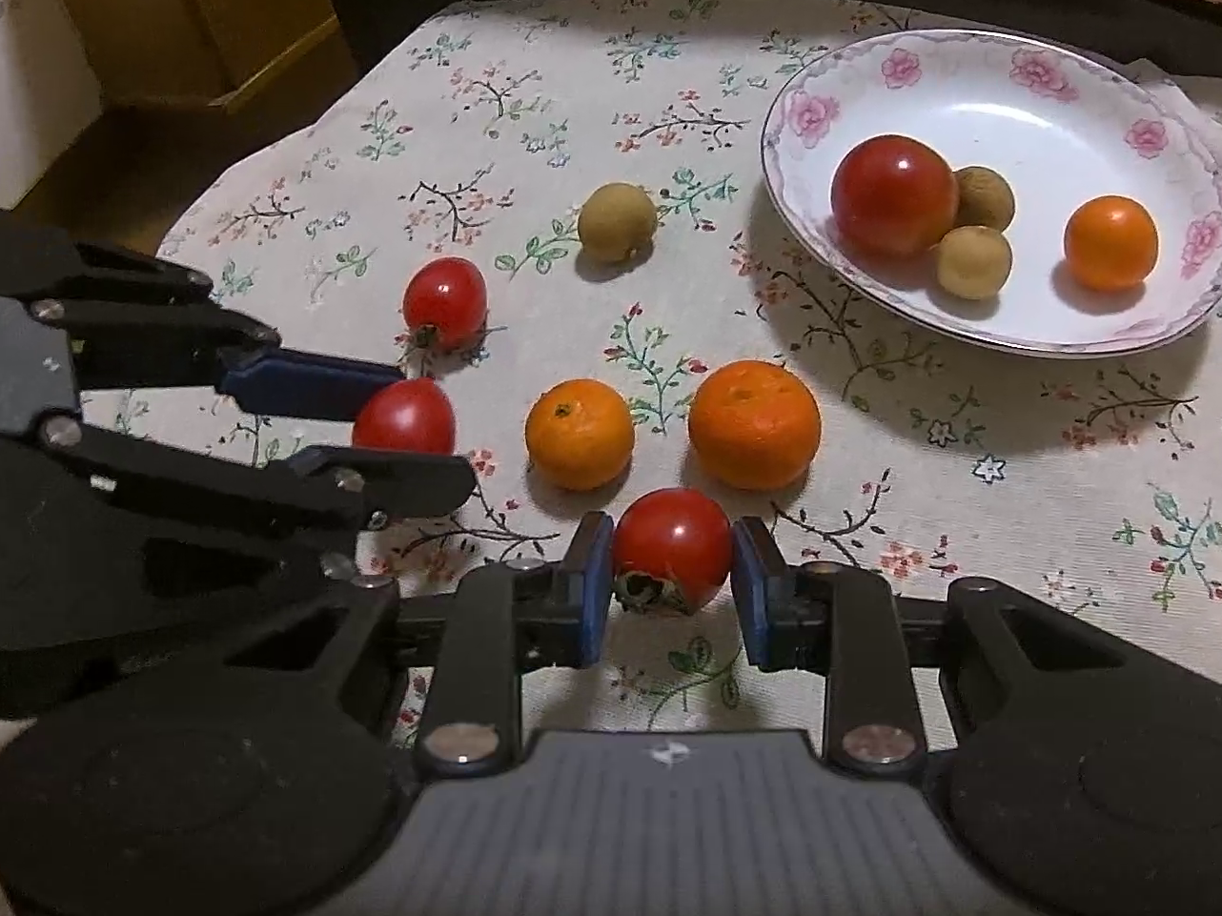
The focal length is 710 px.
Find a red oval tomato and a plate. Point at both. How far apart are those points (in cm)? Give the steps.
Red oval tomato: pixel (448, 293), depth ≈ 23.2 cm
Plate: pixel (1035, 111), depth ≈ 27.0 cm
Gap in the image plane ≈ 25.2 cm
Depth gap = 27.0 - 23.2 = 3.8 cm
Distance = √(gap in the image plane² + depth gap²) = √(25.2² + 3.8²) = 25.5 cm
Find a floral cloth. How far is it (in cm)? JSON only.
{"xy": [1221, 495], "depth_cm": 17.0}
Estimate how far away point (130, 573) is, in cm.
7.7
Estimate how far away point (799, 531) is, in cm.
19.2
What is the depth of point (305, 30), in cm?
77.6
